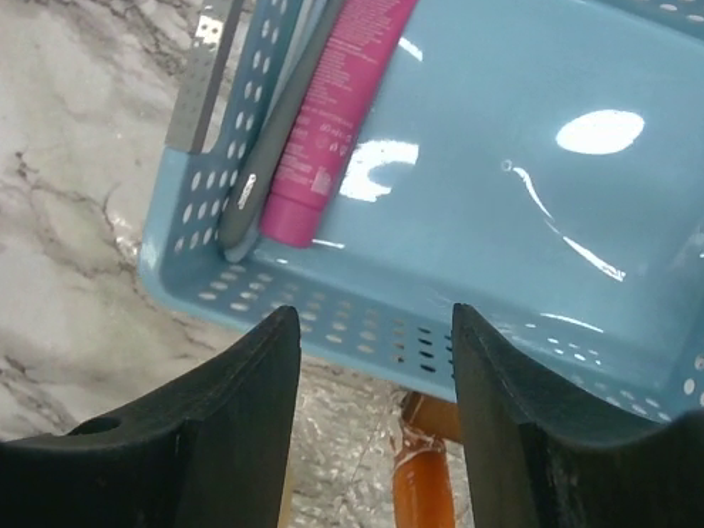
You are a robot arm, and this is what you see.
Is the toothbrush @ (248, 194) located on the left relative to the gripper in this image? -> Yes.
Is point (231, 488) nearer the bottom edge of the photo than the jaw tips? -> Yes.
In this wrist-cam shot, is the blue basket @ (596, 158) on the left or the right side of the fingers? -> right
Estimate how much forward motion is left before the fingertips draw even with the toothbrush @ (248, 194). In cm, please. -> 11.9
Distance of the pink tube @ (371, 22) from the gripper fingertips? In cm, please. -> 18.7
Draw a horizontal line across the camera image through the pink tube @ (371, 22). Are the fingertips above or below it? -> Below.
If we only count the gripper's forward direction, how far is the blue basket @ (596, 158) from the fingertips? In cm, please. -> 15.2
